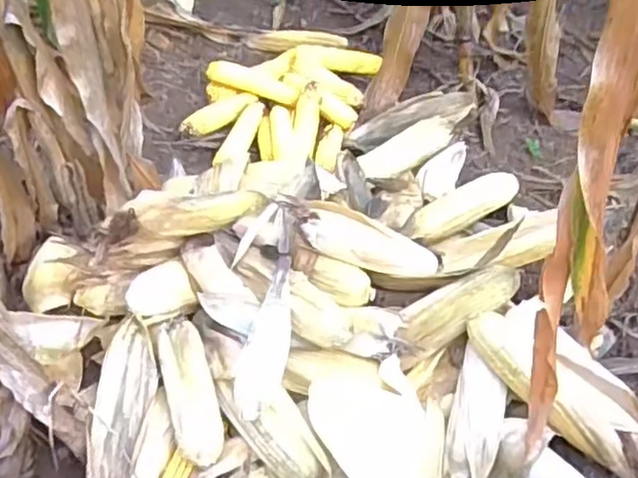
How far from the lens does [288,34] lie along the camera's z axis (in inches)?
65.08

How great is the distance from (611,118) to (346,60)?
3.139ft

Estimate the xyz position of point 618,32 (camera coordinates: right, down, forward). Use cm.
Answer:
(25.5, -17.6, 56.4)

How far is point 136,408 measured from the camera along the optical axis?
0.845 meters

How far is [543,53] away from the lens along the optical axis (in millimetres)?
1270

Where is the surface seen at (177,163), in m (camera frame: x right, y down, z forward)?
(-0.263, -0.140, 1.230)

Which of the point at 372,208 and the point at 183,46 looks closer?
the point at 372,208

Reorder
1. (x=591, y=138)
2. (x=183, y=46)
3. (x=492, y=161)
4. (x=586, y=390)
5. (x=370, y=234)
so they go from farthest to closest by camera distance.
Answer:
(x=183, y=46) > (x=492, y=161) > (x=370, y=234) > (x=586, y=390) > (x=591, y=138)

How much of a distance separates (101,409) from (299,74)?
89.0 centimetres

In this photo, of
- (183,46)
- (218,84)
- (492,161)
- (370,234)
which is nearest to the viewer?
(370,234)

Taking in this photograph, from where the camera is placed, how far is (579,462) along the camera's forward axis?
85.6 cm

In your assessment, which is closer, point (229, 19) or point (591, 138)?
point (591, 138)

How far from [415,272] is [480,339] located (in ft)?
0.475

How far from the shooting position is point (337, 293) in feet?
3.044

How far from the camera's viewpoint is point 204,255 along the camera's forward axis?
3.163 feet

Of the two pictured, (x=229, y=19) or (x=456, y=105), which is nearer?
(x=456, y=105)

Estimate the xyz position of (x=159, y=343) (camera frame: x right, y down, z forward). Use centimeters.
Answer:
(-21.3, 14.0, 88.4)

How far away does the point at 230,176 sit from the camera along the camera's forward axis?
1069 millimetres

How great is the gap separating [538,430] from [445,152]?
23.11 inches

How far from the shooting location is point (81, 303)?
0.977 meters

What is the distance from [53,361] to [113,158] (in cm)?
28.9

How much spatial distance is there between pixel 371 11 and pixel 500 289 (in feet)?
3.260

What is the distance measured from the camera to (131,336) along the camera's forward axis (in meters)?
0.896
